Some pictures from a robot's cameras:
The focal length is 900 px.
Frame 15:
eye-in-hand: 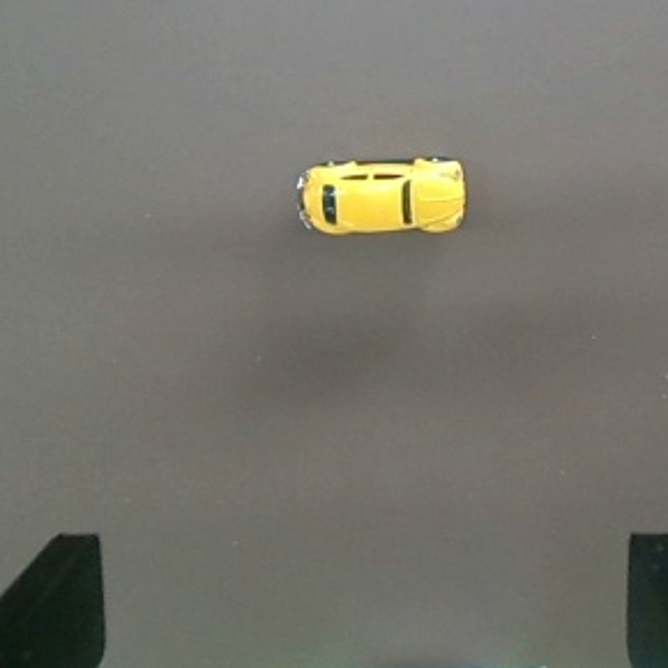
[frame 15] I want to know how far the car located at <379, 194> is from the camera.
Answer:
around 573 millimeters
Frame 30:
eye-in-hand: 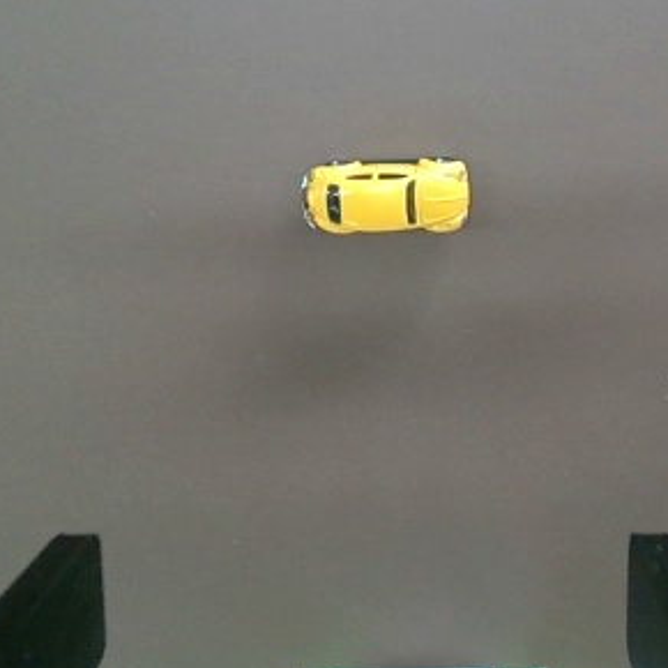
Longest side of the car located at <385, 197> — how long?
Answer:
around 108 millimeters
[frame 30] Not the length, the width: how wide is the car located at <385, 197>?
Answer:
around 45 millimeters
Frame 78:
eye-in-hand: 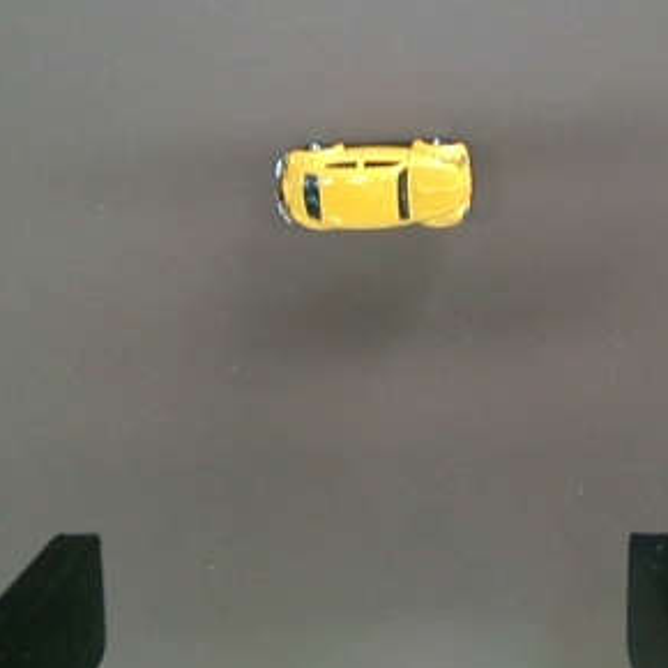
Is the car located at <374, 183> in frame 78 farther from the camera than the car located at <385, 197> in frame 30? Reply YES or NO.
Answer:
NO
